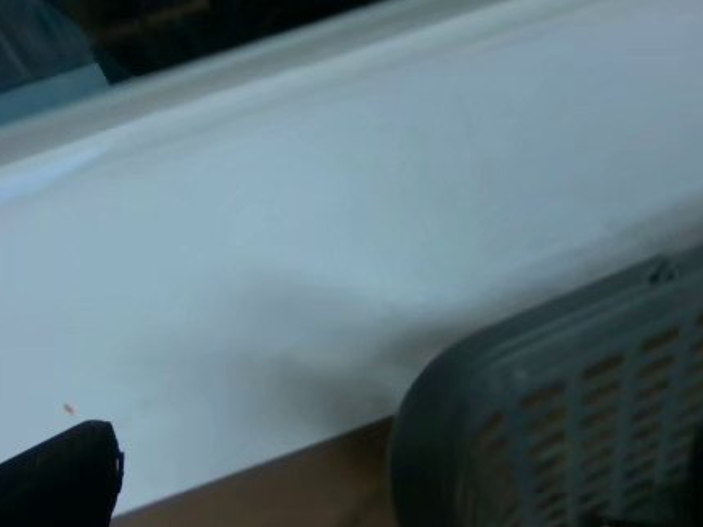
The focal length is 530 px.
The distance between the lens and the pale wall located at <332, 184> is 373 mm.
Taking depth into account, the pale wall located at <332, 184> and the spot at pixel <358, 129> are 43 mm apart.
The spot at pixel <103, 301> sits 389 mm from the camera.
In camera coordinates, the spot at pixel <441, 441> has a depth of 235 mm.
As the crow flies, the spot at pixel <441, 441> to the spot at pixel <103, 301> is 274 mm.
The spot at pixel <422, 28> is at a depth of 331 mm.
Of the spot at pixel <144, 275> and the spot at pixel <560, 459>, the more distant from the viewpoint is the spot at pixel <144, 275>.
